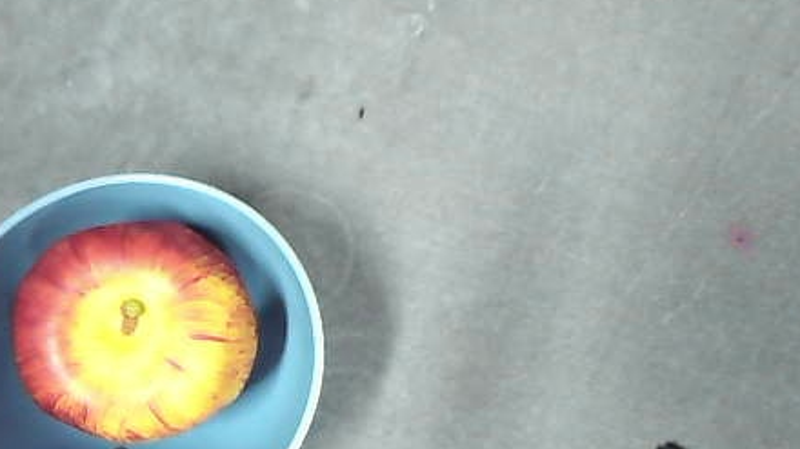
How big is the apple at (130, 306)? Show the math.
Physical size ≈ 6.6 cm
Edge pixels: (119, 223), (150, 439)
Apparent size = √((150 − 119)² + (439 − 223)²) = 218 px
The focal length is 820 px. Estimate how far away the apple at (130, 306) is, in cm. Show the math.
Distance from the camera = focal length × physical size / apparent size = 820 × 6.6 / 218 = 24.8 cm
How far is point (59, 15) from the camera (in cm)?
34.0
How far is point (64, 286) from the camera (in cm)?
24.3
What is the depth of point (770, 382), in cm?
31.0
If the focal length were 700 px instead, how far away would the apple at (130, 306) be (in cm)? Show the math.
Distance from the camera = focal length × physical size / apparent size = 700 × 6.6 / 218 = 21.2 cm
